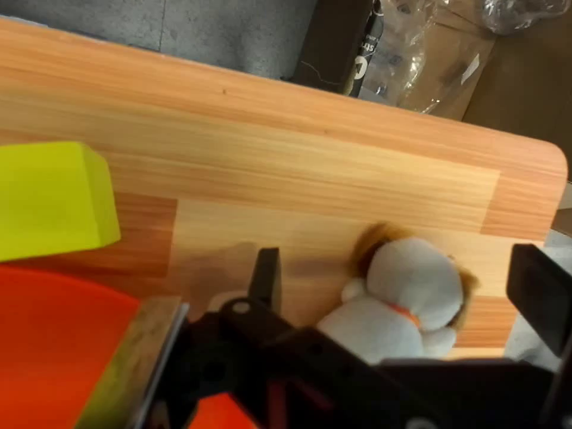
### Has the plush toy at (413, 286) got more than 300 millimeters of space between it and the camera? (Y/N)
N

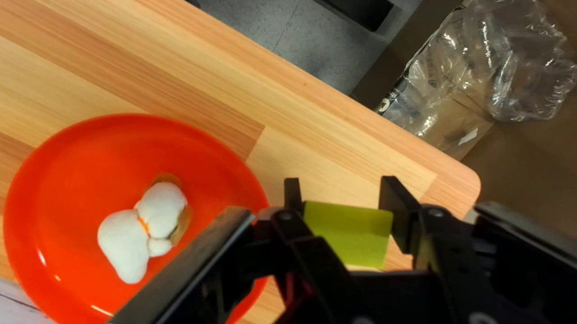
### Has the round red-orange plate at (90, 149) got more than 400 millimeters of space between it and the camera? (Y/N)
N

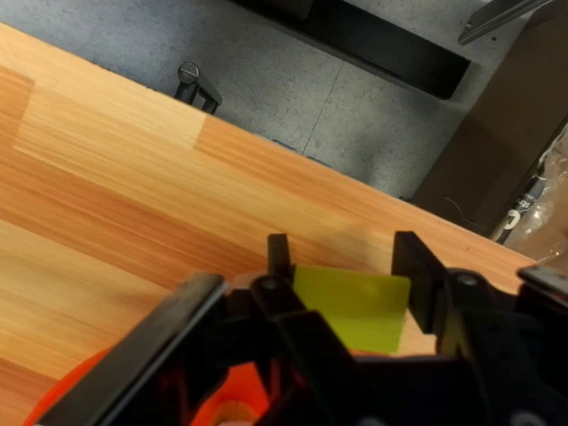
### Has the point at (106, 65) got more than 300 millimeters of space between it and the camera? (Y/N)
Y

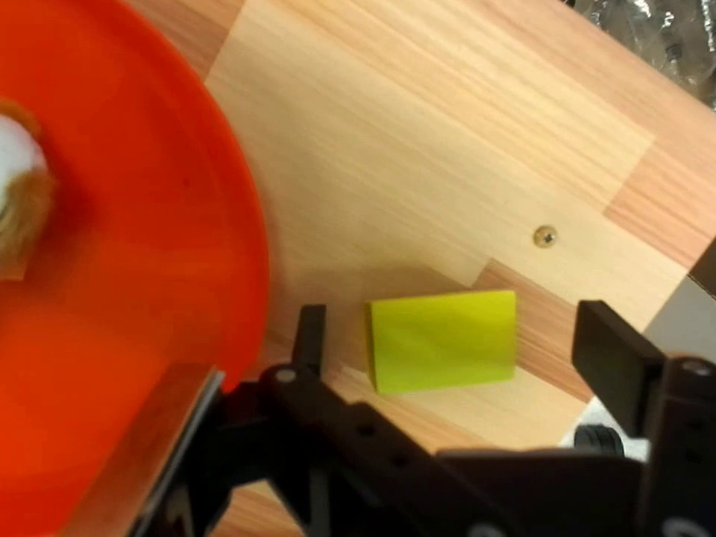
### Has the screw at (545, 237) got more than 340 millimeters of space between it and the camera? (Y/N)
N

